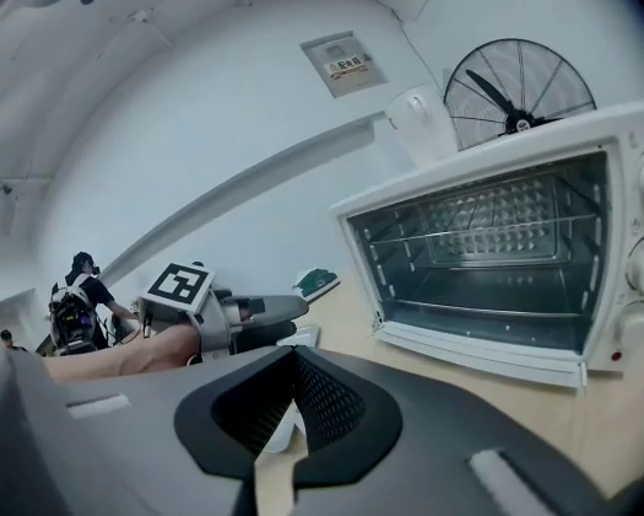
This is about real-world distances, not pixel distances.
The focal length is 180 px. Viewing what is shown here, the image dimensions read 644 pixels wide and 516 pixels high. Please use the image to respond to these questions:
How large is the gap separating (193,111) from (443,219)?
1577 millimetres

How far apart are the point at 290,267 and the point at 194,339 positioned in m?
1.222

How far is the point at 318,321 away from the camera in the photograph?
507 millimetres

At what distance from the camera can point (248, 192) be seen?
1.206m

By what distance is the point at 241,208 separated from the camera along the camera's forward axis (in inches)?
48.27

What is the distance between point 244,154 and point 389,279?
1147 millimetres

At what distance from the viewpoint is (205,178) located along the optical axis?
102.9 cm

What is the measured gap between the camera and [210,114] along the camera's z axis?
930 millimetres

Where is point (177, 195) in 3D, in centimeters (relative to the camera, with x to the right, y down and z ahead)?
(-99.9, -44.0, 103.0)

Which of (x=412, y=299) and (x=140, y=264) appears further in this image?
(x=140, y=264)

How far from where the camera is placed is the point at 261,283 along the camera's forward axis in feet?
4.483

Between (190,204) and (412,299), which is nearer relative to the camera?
(412,299)

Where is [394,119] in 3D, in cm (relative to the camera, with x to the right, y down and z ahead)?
(10.0, -18.1, 20.9)

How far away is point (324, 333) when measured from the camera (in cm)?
44.3

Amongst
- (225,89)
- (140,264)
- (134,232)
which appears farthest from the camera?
(140,264)

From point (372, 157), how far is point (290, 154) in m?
0.584

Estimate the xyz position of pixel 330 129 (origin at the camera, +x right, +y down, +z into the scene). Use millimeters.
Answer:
(72, -806, 1042)

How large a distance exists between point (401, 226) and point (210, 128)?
1333mm

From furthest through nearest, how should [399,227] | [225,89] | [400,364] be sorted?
[225,89] → [399,227] → [400,364]

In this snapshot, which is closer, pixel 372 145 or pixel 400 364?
pixel 400 364

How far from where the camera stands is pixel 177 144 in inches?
37.23

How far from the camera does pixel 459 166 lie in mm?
146

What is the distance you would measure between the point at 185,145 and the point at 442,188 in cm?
148.7
